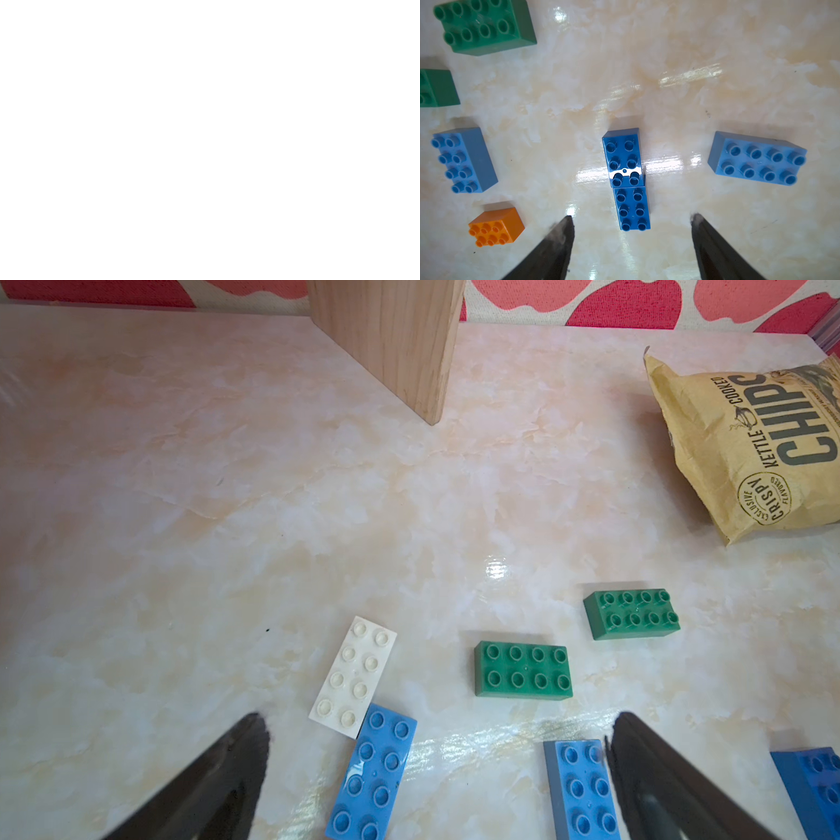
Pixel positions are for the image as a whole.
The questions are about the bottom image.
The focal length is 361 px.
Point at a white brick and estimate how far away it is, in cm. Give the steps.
Position in the image: (353, 677)
Endpoints: (330, 665), (376, 686)
Apparent size = sqrt((376 - 330)^2 + (686 - 665)^2) = 51 px
Physical size: about 3.2 cm
Depth = focal length * physical size / apparent size = 361 * 3.2 / 51 = 22.7 cm
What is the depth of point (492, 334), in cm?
46.6
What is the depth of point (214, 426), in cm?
33.5
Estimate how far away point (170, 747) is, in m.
0.216
